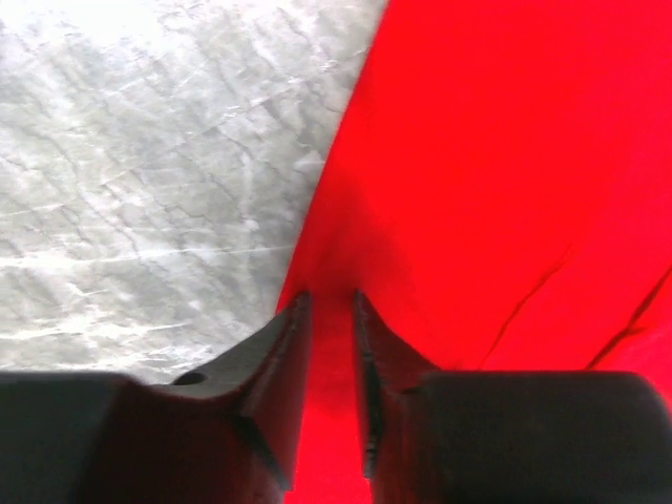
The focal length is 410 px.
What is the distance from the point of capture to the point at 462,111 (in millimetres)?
122

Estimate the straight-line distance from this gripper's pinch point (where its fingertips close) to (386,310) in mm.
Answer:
23

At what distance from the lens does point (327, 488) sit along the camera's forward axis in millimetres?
200

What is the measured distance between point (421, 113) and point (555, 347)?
124 millimetres

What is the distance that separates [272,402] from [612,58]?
134 millimetres

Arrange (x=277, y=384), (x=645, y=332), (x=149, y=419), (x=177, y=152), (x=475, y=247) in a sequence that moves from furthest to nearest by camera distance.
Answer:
1. (x=645, y=332)
2. (x=475, y=247)
3. (x=177, y=152)
4. (x=277, y=384)
5. (x=149, y=419)

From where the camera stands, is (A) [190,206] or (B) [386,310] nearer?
(A) [190,206]

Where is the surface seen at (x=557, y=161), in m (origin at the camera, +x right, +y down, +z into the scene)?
(0.070, -0.029, 0.135)

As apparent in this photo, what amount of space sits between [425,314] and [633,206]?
0.085 m

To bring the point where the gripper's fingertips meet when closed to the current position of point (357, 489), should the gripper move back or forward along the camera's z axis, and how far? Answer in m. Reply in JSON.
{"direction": "forward", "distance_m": 0.057}

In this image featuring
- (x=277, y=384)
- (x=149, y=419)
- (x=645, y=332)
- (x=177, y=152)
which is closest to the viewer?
(x=149, y=419)

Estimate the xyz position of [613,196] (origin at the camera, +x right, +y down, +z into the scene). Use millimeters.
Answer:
(96, -19, 145)

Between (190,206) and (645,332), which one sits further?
(645,332)

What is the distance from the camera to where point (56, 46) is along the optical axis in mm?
101

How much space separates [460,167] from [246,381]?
9.5cm

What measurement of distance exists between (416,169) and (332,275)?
0.151 feet

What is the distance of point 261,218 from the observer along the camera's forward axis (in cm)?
13.3

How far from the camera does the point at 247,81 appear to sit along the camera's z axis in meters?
0.112

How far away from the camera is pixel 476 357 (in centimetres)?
17.7

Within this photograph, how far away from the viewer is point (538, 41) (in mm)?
115

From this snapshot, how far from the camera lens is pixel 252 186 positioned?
127mm

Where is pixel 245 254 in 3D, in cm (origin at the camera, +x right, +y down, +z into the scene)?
(-3.3, 0.2, 13.8)

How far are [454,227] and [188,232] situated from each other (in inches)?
3.47

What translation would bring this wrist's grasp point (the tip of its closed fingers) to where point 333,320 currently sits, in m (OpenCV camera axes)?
(0.001, 0.008, 0.005)

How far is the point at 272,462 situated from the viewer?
0.082 meters

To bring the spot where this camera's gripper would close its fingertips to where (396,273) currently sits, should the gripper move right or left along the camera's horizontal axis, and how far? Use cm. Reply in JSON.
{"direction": "right", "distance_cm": 2.4}

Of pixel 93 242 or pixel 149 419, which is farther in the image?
pixel 93 242
